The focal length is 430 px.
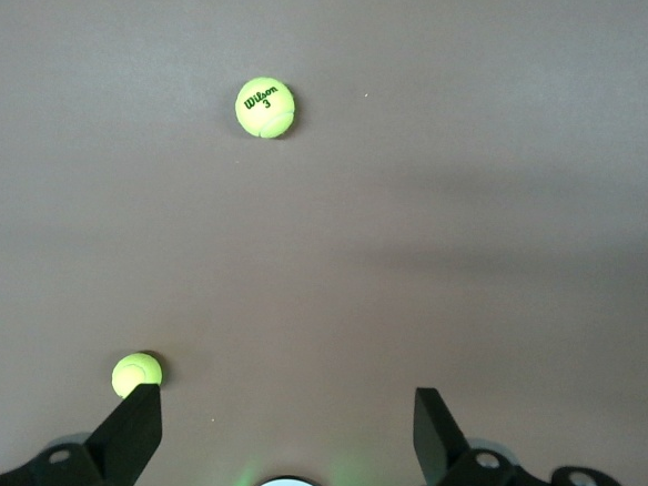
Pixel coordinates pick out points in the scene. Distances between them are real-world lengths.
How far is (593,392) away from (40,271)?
0.83 m

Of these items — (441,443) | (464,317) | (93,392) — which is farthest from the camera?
(93,392)

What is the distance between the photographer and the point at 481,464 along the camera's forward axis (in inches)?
4.02

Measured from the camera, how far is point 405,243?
0.59 metres

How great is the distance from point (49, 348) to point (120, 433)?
644 mm

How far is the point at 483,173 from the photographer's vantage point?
1.835 feet

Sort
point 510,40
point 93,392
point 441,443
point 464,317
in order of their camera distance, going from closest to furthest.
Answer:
1. point 441,443
2. point 510,40
3. point 464,317
4. point 93,392

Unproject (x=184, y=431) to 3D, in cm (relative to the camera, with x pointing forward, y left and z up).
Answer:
(67.6, 22.3, -30.1)

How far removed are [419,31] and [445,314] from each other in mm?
371

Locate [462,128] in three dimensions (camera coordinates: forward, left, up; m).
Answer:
(0.545, -0.173, 0.144)

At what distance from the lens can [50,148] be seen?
0.56 metres

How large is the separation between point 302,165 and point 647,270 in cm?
49.0

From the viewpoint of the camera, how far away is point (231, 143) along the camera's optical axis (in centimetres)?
55.6

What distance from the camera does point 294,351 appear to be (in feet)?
2.08

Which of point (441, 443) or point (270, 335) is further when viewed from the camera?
point (270, 335)

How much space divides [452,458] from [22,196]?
0.66m

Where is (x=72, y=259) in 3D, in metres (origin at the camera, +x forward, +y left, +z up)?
(0.601, 0.358, -0.023)

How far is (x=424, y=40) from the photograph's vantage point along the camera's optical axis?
1.702 ft

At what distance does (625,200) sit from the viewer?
0.56 meters

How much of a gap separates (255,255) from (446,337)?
0.30 meters

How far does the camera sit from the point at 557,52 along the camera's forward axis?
52.0 cm

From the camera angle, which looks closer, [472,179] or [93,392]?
[472,179]

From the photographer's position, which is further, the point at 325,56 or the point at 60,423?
the point at 60,423
